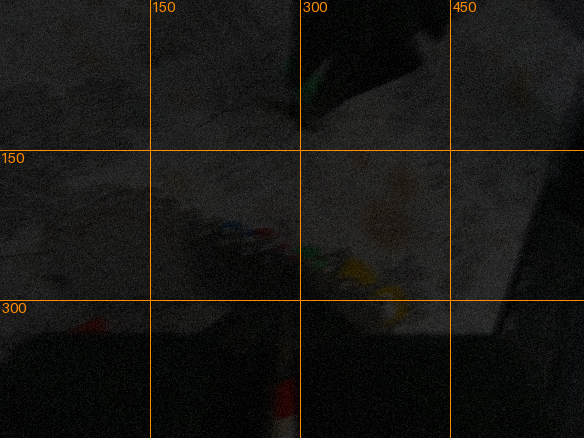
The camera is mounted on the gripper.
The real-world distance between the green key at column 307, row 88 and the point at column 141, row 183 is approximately 14 centimetres.
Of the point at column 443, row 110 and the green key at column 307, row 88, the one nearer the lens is the green key at column 307, row 88.
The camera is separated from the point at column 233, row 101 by 24 centimetres.
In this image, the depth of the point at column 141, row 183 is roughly 20 centimetres.
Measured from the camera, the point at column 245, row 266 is 15 centimetres away.
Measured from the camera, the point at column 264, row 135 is 24 centimetres away.
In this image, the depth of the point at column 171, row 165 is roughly 21 centimetres.
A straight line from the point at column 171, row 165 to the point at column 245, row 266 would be 10 centimetres long.
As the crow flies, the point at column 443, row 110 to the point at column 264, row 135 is 18 centimetres.
